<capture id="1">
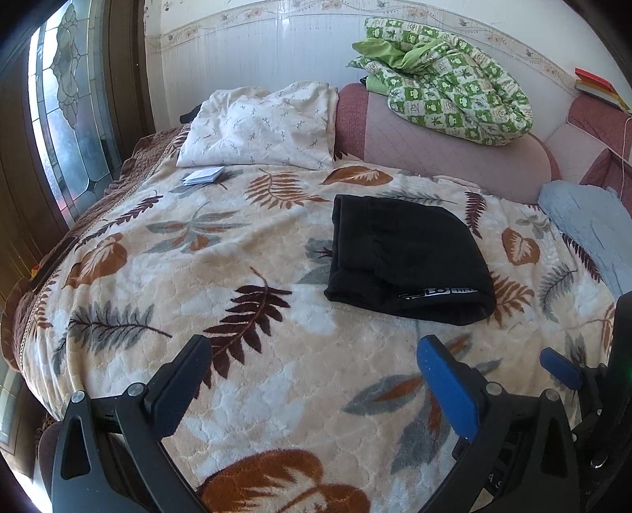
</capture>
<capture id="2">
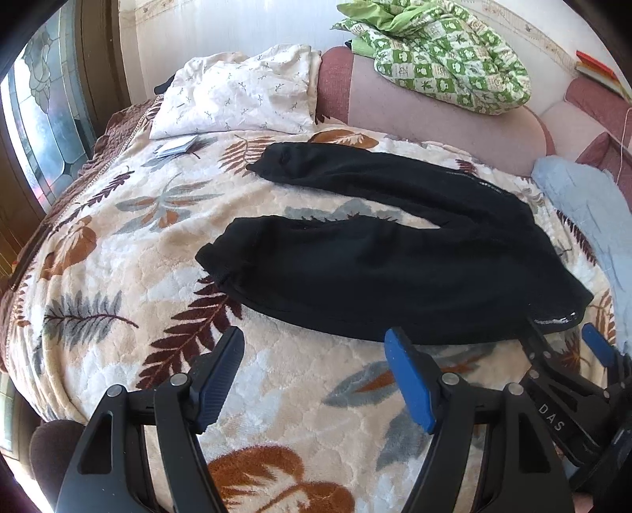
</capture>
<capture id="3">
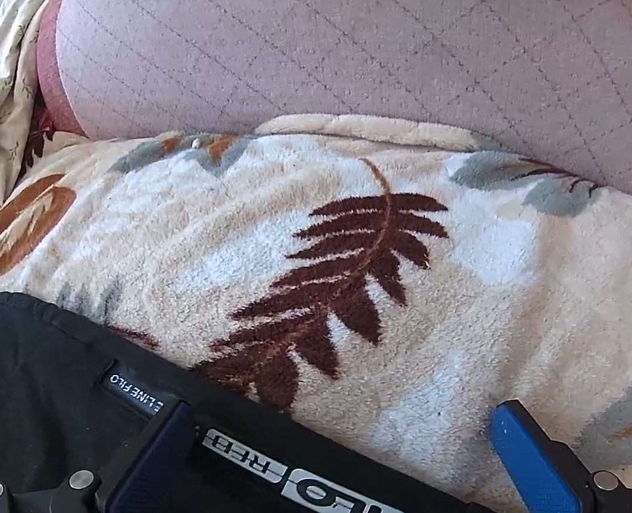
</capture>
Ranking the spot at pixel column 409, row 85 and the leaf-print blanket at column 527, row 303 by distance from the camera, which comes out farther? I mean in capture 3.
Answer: the spot at pixel column 409, row 85
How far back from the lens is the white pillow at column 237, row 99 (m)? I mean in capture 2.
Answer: 0.412 m
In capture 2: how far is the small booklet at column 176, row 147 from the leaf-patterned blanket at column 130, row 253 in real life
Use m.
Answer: 0.286 m
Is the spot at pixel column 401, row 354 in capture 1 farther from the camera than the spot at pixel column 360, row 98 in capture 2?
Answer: no
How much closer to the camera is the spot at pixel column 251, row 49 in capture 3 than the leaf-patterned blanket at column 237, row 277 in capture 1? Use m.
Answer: 0.066 m
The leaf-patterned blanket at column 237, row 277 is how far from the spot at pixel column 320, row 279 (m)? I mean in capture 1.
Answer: 0.097 m
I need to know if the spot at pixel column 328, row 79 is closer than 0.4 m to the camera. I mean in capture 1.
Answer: no
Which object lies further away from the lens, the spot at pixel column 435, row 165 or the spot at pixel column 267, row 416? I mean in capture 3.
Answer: the spot at pixel column 435, row 165
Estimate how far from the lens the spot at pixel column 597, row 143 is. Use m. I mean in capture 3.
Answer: 0.165 m
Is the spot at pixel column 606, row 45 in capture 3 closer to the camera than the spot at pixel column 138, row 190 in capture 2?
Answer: yes
